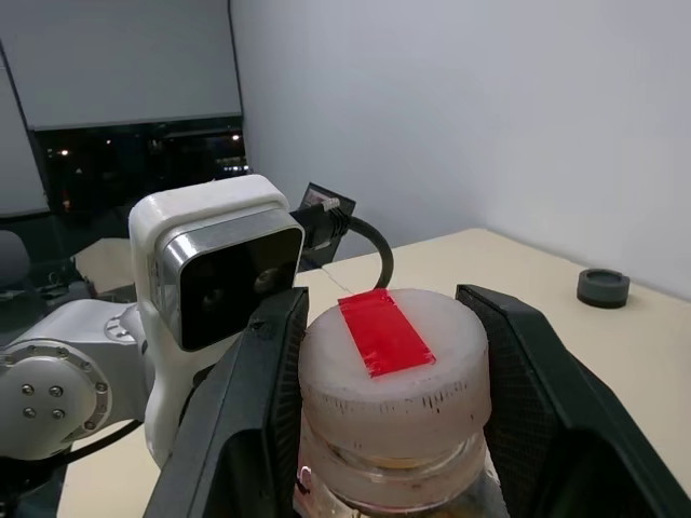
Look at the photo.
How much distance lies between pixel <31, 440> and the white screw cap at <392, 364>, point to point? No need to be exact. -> Measured point to point, pixel <31, 440> and the white screw cap at <392, 364> are 0.21 meters apart.
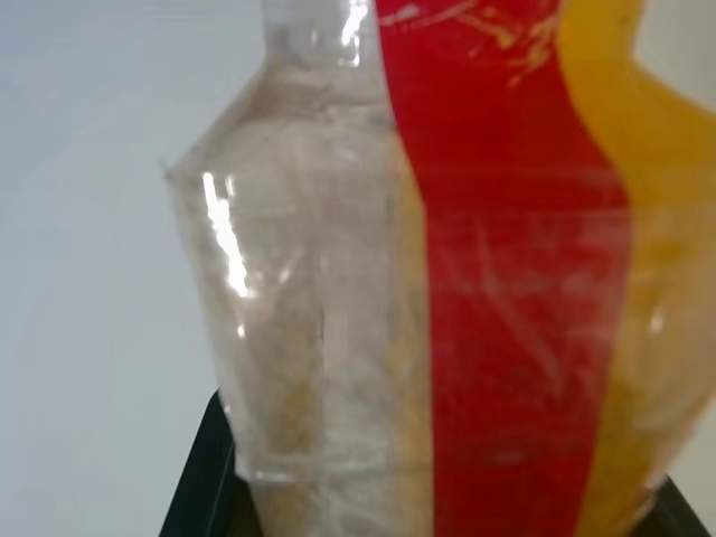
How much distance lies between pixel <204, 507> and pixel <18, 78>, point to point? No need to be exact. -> Measured point to point, pixel <204, 507> and pixel <18, 78> are 0.31 meters apart.
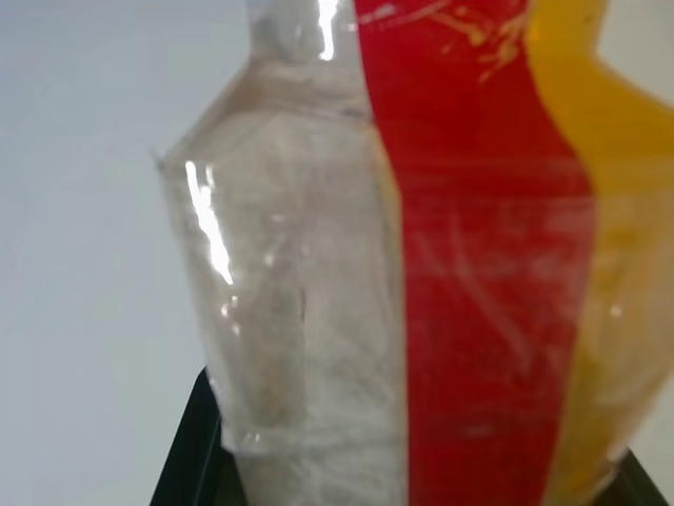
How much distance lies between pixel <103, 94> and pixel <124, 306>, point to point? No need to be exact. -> Measured point to point, pixel <103, 94> and pixel <124, 306> are 0.14 meters apart.
